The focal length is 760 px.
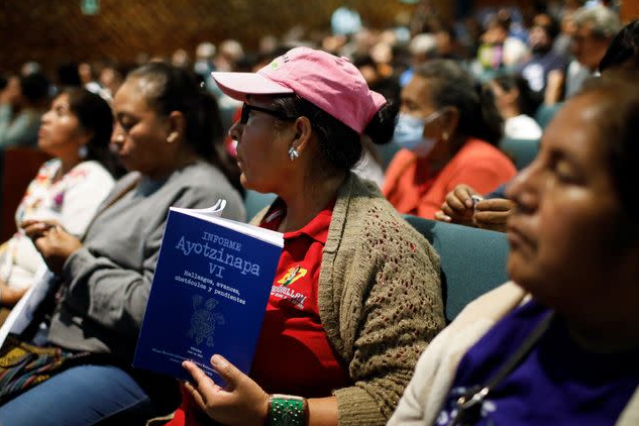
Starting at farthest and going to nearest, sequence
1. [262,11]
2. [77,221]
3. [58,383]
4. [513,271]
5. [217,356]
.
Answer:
1. [262,11]
2. [77,221]
3. [58,383]
4. [217,356]
5. [513,271]

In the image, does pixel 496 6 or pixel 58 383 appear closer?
pixel 58 383

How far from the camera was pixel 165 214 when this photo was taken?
2195mm

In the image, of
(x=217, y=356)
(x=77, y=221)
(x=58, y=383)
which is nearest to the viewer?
(x=217, y=356)

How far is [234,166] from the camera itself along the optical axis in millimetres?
2596

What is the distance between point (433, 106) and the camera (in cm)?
309

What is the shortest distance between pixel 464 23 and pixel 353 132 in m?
13.1

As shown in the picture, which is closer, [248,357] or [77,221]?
[248,357]

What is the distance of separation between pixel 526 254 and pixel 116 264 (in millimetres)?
1466

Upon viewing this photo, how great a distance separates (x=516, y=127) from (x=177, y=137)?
2.80 m

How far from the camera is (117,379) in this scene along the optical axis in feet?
6.87

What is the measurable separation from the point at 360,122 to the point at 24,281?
1.63 m

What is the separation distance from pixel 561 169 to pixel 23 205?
2613 mm

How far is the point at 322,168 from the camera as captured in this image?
1.73 m

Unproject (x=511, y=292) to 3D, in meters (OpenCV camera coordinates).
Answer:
(0.31, 0.13, 1.21)

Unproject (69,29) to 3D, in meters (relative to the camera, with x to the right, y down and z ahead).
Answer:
(-4.02, -2.94, 12.14)

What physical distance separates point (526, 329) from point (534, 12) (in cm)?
1164

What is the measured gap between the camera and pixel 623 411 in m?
0.91

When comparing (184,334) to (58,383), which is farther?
(58,383)

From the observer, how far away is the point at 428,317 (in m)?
1.51

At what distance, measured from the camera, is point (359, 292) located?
57.9 inches

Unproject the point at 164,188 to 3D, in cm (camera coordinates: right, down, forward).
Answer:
(-48, -8, 231)

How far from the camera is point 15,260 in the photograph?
2.81m
